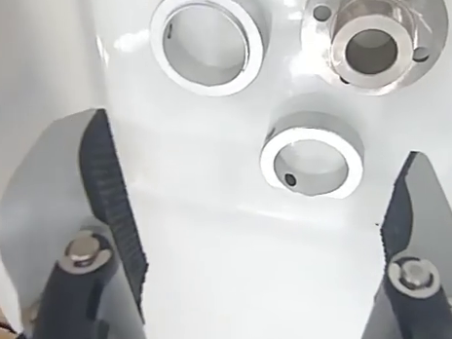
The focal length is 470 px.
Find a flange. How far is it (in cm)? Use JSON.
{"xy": [377, 18], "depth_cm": 16.1}
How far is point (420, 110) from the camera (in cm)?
20.8
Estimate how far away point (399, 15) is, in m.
0.163
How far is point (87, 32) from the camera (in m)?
0.217
